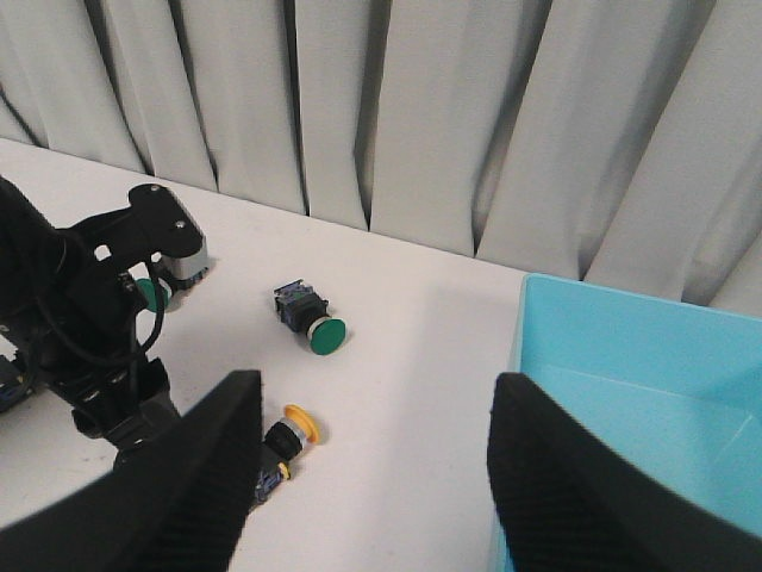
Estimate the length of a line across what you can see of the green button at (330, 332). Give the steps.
Actual size: about 3.7 cm
Opposite edges: (313, 350), (342, 322)
Size in pixels = sqrt((342 - 313)^2 + (350 - 322)^2) = 40 px
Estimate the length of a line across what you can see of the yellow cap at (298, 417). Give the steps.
Actual size: about 3.5 cm
Opposite edges: (288, 405), (318, 439)
Size in pixels = sqrt((318 - 288)^2 + (439 - 405)^2) = 45 px
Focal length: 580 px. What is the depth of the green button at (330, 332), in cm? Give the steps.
Distance = focal length * actual size / size in pixels = 580 * 3.7 / 40 = 53.6 cm
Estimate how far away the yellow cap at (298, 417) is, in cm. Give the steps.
Distance = focal length * actual size / size in pixels = 580 * 3.5 / 45 = 45.1 cm
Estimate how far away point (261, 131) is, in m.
0.628
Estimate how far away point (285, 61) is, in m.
0.566
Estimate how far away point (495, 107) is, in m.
0.529
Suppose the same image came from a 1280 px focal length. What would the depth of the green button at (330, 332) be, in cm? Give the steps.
Distance = focal length * actual size / size in pixels = 1280 * 3.7 / 40 = 118.4 cm
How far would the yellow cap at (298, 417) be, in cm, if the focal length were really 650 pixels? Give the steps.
Distance = focal length * actual size / size in pixels = 650 * 3.5 / 45 = 50.6 cm
